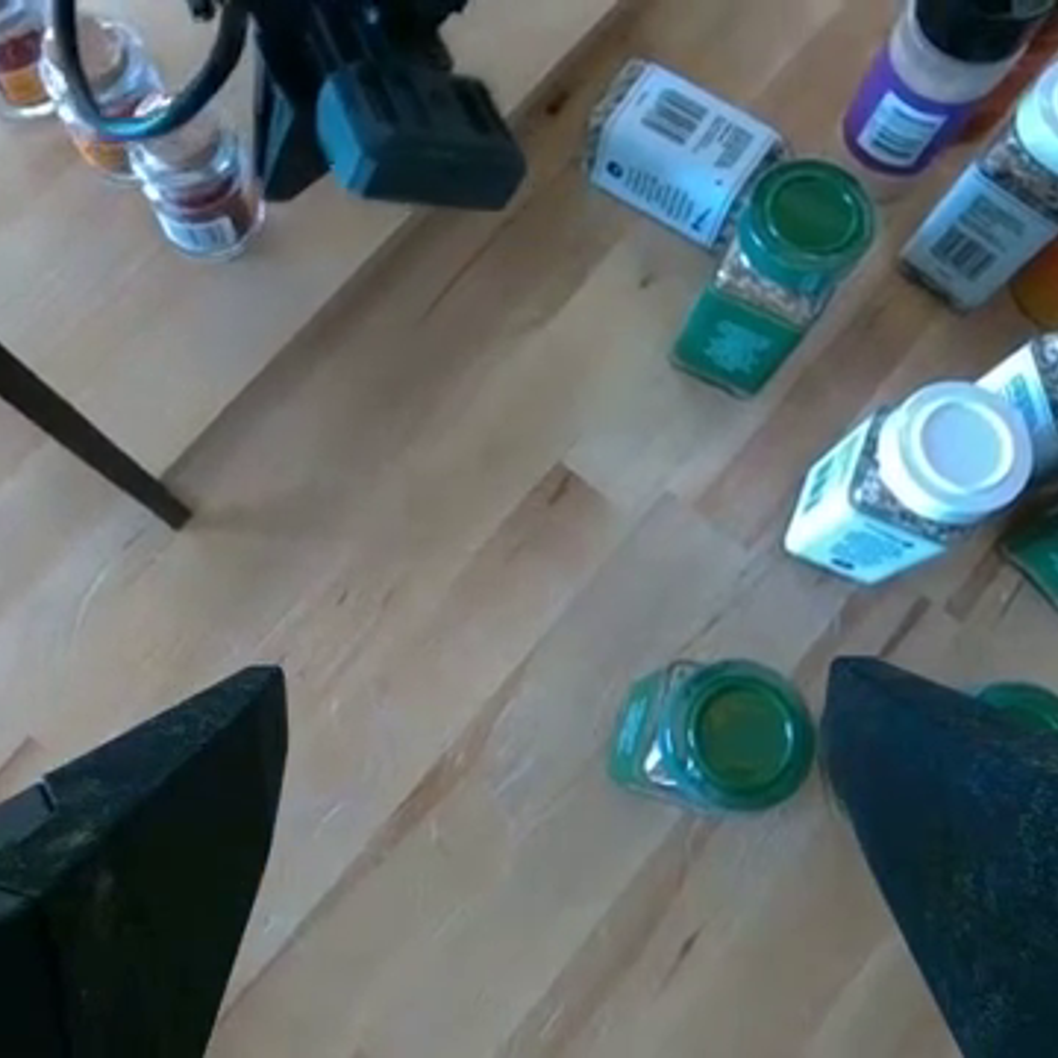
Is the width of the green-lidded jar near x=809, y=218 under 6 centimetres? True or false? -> True
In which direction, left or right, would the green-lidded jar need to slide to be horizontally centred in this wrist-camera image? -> Left
